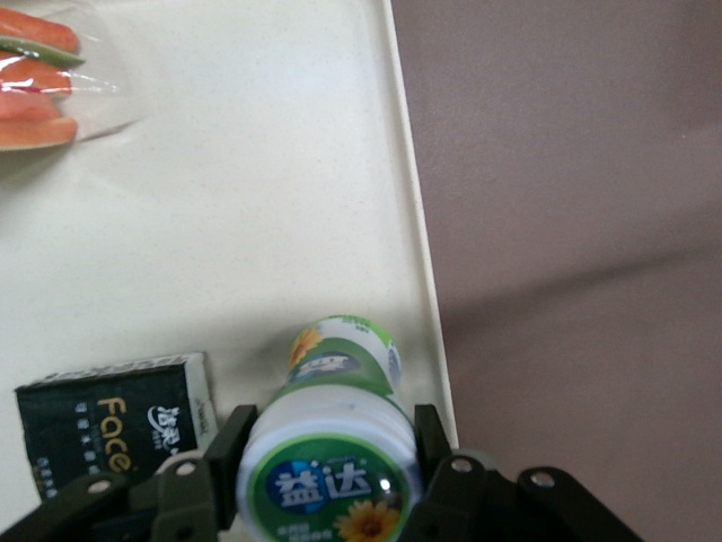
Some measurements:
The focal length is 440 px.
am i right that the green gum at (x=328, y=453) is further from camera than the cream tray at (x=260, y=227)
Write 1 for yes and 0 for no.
0

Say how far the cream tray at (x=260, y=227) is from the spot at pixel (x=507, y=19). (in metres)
0.149 m

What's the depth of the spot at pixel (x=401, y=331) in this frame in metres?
0.206 m

